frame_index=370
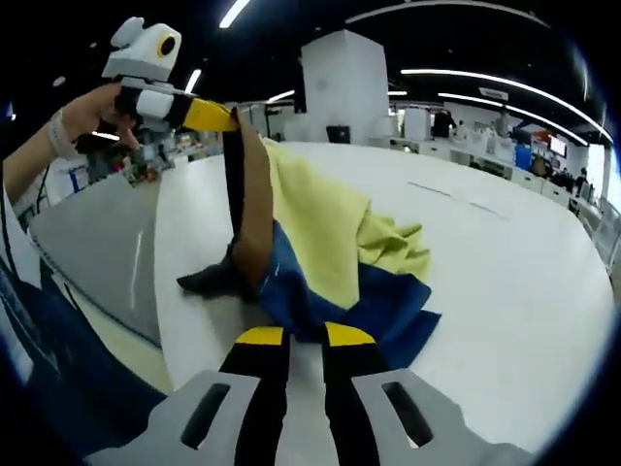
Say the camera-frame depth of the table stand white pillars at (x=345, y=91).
Close to 243 centimetres.
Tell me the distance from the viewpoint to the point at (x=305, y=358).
I'd estimate 13 centimetres.
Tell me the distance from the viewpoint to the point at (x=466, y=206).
34 centimetres.
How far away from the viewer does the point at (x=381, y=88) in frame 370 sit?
That's 261 centimetres.
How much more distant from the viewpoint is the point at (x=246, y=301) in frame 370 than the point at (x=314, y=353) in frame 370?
That's about 5 centimetres.
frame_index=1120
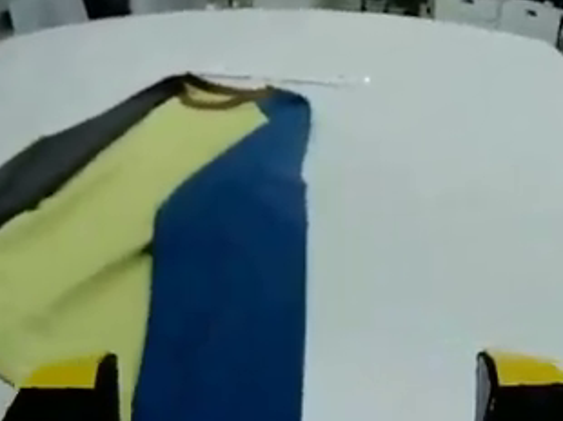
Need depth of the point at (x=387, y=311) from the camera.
It's 23 centimetres away.
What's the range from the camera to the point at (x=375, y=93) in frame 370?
Around 258 centimetres.
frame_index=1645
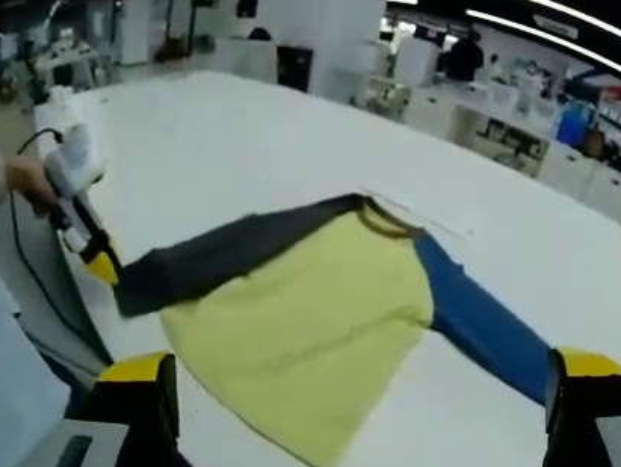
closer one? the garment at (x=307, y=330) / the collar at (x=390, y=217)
Pretty sure it's the garment.
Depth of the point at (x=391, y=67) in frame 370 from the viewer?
It's 344 centimetres away.
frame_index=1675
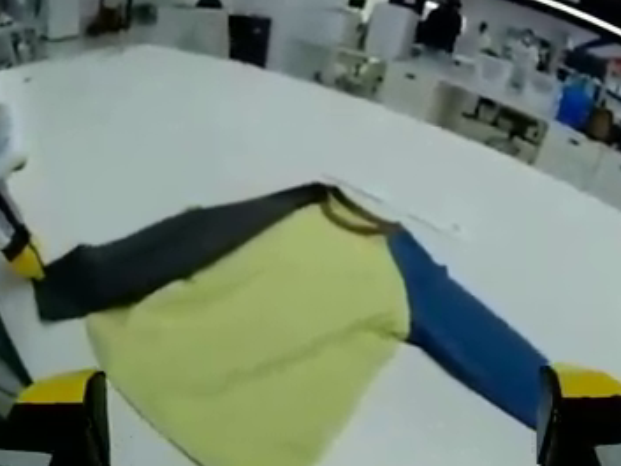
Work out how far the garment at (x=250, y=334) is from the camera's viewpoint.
It's about 37 centimetres away.
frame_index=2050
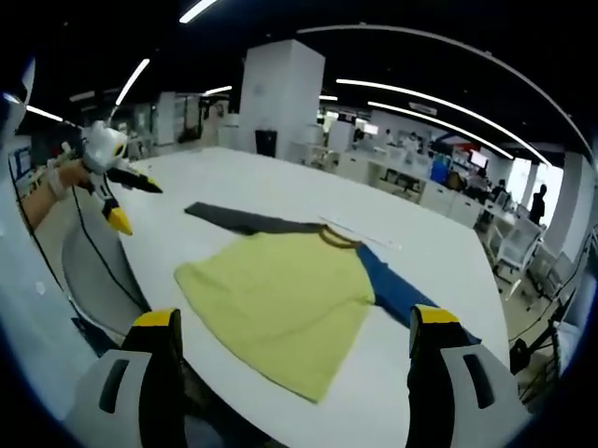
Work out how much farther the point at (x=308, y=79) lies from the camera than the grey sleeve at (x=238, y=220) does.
Depth difference is 213 centimetres.
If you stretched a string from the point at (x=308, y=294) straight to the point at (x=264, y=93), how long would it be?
~331 centimetres
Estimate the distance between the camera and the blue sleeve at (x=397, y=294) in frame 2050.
The blue sleeve at (x=397, y=294) in frame 2050 sits about 39 centimetres away.
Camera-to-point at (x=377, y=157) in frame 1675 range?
Looks like 81 centimetres.
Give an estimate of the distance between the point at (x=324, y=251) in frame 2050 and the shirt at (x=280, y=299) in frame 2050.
That's roughly 20 centimetres.
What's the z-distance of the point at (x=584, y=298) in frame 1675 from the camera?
Estimated at 49 centimetres.
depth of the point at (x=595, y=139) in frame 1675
About 178 centimetres from the camera.
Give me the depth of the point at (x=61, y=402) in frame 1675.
I'd say 8 centimetres.
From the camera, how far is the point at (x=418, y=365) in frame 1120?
It's roughly 20 centimetres from the lens.
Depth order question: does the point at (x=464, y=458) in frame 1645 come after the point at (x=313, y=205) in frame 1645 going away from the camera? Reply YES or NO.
NO
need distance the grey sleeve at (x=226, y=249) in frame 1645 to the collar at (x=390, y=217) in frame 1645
approx 31 centimetres
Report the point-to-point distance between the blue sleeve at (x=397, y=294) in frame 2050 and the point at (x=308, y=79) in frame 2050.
About 354 centimetres.
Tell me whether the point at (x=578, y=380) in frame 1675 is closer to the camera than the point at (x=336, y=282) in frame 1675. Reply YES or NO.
YES
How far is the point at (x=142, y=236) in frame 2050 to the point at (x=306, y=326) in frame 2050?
That's roughly 51 centimetres.
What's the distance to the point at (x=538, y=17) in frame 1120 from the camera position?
167 centimetres.
